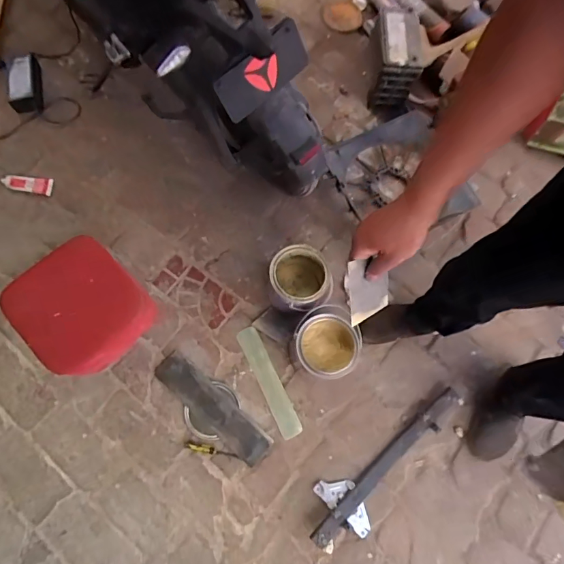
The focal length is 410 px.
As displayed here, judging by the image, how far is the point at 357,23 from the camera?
1514 millimetres

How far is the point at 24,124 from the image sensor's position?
4.310ft

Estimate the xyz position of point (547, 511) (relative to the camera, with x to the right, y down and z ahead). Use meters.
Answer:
(0.693, 0.597, 1.094)

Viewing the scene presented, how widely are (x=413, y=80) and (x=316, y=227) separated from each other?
21.00 inches

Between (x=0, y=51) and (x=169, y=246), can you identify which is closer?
(x=169, y=246)

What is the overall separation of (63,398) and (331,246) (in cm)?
84.6

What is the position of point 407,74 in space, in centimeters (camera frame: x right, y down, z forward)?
(37.6, -62.1, 124.2)

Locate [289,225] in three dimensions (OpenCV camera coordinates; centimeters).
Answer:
(2.1, -17.0, 125.3)

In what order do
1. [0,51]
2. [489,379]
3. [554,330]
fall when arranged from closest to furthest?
[489,379] < [554,330] < [0,51]

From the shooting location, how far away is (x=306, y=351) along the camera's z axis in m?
1.088

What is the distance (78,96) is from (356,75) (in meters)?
0.933

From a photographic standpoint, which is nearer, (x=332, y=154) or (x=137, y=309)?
(x=137, y=309)

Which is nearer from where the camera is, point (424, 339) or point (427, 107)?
point (424, 339)

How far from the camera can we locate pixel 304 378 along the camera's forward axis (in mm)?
1133

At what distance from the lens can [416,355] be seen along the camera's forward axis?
3.880 ft

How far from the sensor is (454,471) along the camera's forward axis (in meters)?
1.112

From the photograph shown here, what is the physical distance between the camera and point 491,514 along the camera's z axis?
3.599ft

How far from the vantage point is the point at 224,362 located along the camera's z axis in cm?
113.3

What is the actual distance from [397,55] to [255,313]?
0.879 m

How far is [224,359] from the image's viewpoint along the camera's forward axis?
44.74 inches

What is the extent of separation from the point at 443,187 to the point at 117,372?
95.6cm

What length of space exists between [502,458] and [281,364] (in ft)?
2.093

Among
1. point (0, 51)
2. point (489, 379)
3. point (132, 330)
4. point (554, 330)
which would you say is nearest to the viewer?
point (132, 330)
